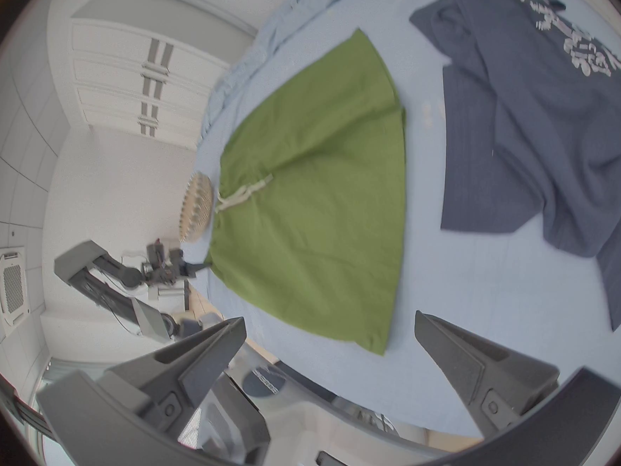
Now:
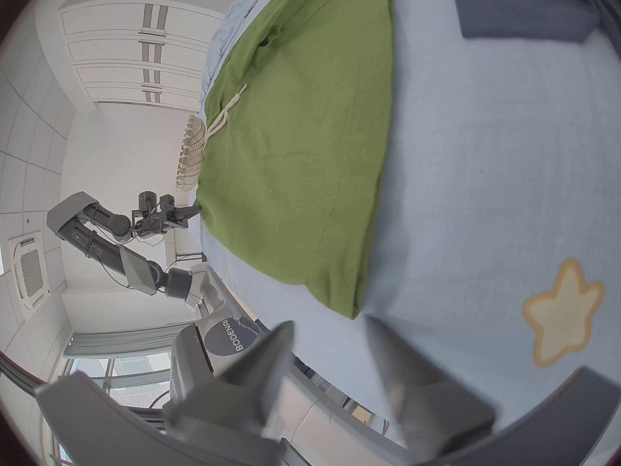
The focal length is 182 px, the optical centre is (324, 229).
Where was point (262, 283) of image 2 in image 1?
[298, 342]
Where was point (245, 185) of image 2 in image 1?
[280, 270]
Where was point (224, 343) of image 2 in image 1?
[260, 388]
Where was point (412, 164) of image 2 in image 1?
[402, 294]
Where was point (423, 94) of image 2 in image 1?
[410, 257]
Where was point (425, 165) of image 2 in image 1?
[408, 295]
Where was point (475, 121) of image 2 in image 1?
[433, 279]
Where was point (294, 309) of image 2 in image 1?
[329, 360]
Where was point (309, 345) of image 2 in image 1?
[341, 381]
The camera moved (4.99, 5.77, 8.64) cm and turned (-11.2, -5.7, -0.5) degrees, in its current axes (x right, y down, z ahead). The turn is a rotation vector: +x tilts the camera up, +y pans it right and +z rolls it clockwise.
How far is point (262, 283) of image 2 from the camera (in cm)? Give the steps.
In image 1: (298, 342)
Lens distortion: too large to triangulate
Estimated depth ~ 17.7 cm
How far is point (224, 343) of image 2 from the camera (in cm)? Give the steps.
In image 1: (260, 388)
Lens distortion: too large to triangulate
Estimated depth ~ 19.3 cm
